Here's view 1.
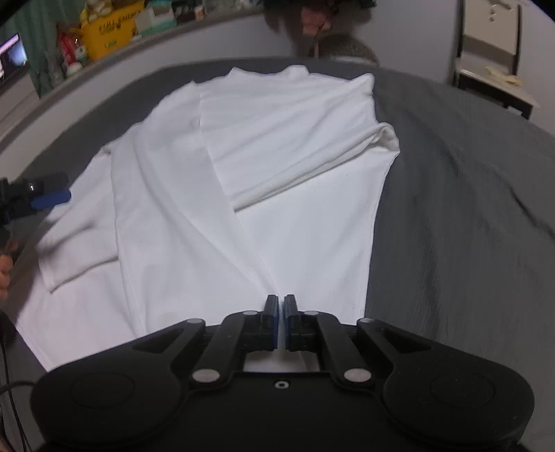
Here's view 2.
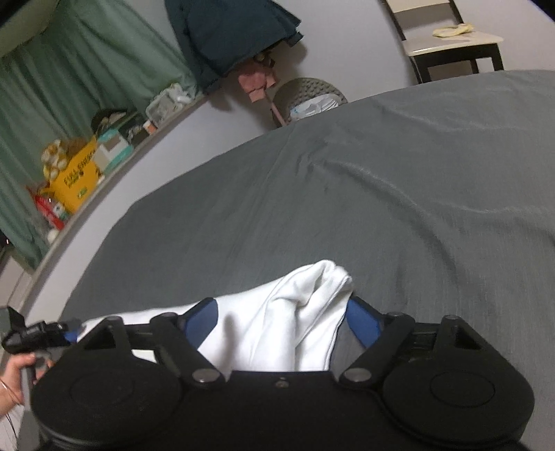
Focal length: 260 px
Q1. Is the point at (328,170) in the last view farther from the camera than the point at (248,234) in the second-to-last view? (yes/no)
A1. yes

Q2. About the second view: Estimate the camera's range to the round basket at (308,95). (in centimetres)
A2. 138.5 centimeters

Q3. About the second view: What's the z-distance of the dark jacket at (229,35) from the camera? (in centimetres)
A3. 90.6 centimeters

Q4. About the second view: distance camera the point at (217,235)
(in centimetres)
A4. 29.8 centimeters

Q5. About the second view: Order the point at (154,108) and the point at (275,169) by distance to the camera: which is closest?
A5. the point at (275,169)

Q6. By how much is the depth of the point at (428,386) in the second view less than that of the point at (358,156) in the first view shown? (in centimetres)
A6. 19.2 centimeters

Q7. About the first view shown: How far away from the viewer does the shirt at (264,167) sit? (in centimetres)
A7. 24.4 centimeters

